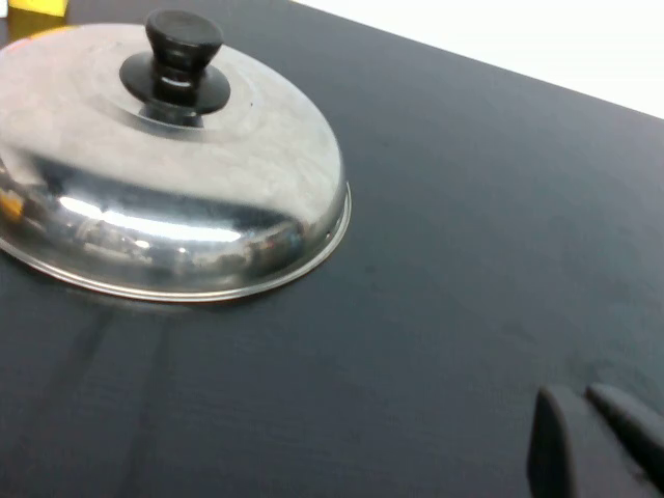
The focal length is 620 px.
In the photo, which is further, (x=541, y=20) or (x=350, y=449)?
(x=541, y=20)

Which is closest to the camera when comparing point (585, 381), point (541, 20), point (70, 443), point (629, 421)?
point (629, 421)

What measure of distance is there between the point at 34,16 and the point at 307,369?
279 mm

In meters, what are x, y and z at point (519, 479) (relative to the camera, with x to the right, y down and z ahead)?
(0.078, 0.089, 0.251)

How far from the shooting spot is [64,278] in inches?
9.64

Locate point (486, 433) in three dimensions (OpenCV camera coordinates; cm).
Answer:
(6.8, 7.4, 26.1)

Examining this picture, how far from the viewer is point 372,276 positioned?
0.992 ft

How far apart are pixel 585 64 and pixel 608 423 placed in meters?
0.546

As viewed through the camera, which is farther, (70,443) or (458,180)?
(458,180)

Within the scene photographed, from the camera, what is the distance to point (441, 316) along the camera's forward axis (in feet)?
0.987

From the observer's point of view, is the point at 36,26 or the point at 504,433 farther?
the point at 36,26

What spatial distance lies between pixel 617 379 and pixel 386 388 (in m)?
0.134

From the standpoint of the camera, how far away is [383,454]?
0.773 ft

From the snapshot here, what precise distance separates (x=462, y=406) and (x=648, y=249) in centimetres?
22.9

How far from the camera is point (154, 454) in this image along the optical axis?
0.666 feet

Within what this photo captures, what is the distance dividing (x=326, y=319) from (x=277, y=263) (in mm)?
33

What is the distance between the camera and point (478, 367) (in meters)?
0.286

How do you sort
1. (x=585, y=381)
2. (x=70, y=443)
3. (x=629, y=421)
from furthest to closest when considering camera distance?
(x=585, y=381), (x=70, y=443), (x=629, y=421)

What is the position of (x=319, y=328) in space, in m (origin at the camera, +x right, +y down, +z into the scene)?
(-0.002, 0.031, 0.268)

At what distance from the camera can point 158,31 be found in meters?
0.282

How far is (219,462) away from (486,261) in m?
0.195

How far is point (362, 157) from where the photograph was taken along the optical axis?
14.69 inches

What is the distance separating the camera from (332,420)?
0.779 ft
